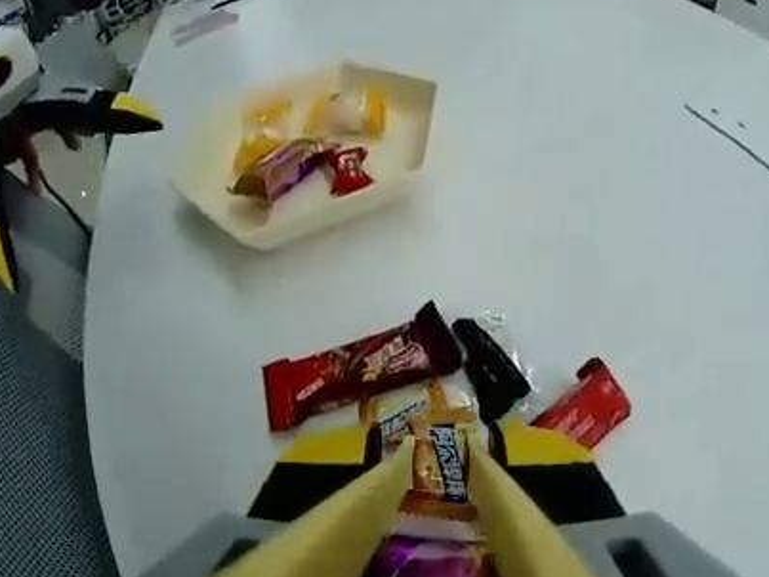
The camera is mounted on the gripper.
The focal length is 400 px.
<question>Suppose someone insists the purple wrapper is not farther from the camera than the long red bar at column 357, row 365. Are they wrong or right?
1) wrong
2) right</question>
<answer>2) right</answer>
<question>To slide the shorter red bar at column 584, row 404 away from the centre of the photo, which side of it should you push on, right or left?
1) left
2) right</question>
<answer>1) left</answer>
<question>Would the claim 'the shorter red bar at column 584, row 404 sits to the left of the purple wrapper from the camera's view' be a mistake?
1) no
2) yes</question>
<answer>2) yes</answer>
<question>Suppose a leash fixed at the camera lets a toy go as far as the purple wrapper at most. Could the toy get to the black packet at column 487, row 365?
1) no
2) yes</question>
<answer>1) no</answer>
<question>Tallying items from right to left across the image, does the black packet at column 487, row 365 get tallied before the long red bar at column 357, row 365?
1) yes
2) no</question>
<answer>1) yes</answer>
